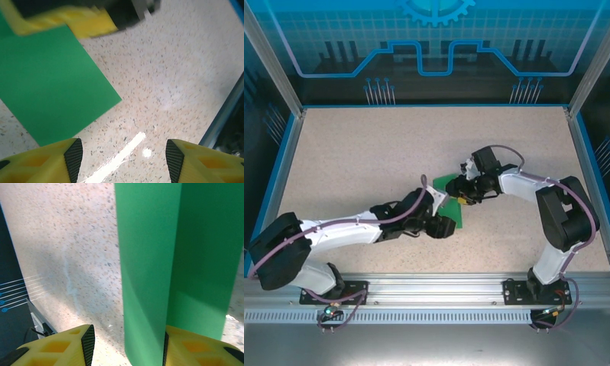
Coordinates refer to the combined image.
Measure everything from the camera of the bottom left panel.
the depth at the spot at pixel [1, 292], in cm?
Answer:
59.7
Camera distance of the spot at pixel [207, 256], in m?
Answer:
0.088
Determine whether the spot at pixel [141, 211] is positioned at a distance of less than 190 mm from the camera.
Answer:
yes
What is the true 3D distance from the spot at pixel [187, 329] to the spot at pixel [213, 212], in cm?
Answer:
8.1
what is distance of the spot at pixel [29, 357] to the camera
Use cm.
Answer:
5.7
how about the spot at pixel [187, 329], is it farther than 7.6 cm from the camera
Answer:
yes
